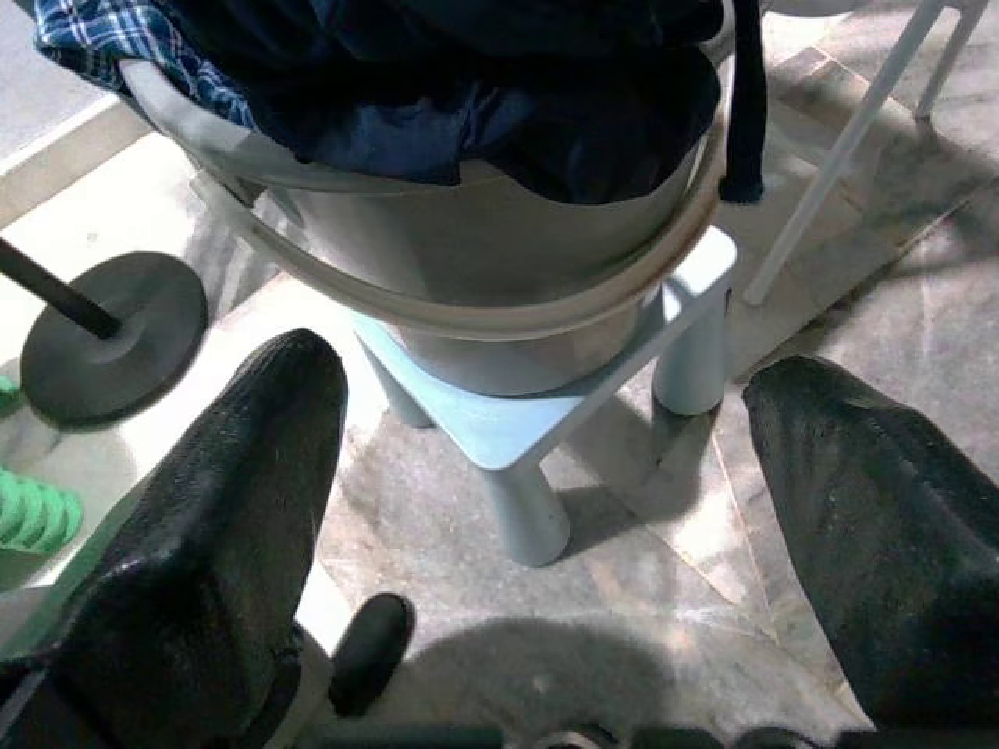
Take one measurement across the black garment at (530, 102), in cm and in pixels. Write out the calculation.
True size ≈ 16.8 cm
Edges: (248, 102), (717, 102)
Size in the image = 717 − 248 = 469 px
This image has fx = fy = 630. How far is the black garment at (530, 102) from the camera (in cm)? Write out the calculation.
Depth = focal length × true size / size in the image = 630 × 16.8 / 469 = 22.6 cm
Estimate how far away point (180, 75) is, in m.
0.294
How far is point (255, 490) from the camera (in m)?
0.068
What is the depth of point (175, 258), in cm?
98.3
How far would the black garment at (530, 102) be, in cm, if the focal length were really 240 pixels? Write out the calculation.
Depth = focal length × true size / size in the image = 240 × 16.8 / 469 = 8.6 cm
